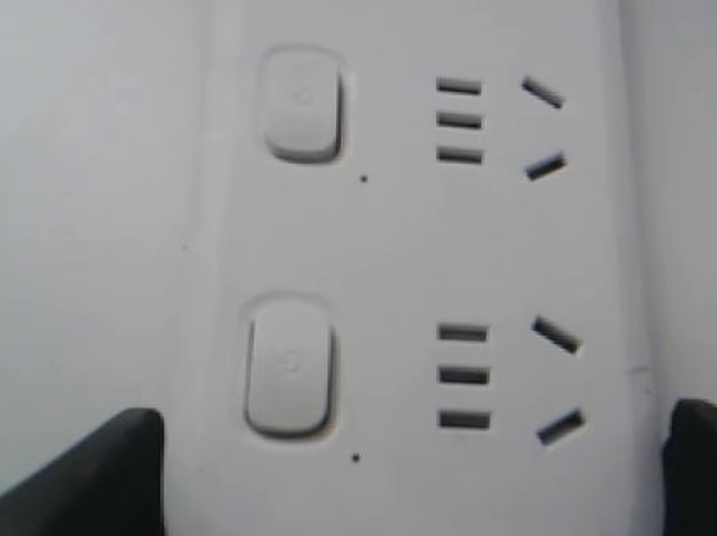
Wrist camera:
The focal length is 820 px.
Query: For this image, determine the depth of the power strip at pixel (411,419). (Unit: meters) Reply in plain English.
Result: About 0.116 m.
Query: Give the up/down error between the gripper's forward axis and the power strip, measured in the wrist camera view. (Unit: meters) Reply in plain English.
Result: I'd say 0.012 m up.
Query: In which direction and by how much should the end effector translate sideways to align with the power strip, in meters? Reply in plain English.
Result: 0.001 m to the left, approximately.
